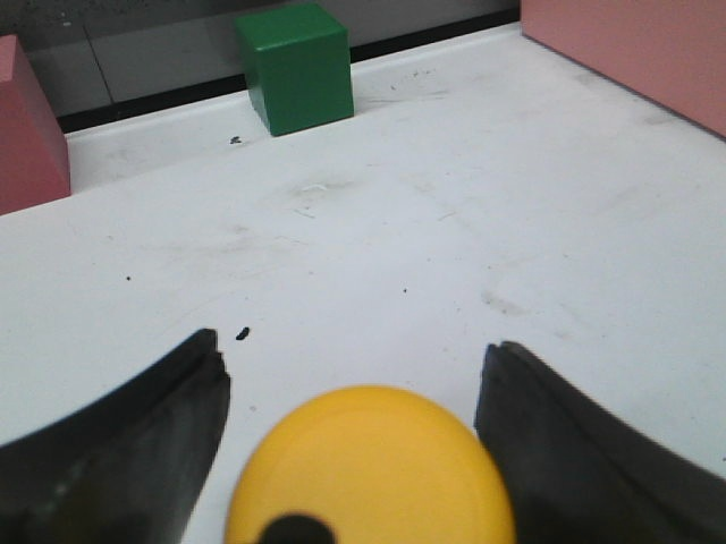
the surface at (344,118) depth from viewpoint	0.312 metres.
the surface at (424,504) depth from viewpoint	0.069 metres.
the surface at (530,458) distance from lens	0.093 metres.
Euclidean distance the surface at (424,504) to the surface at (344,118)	0.265 metres.
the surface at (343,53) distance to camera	0.286 metres.
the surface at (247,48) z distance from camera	0.284 metres.
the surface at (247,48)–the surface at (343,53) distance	0.048 metres.
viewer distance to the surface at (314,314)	0.202 metres.
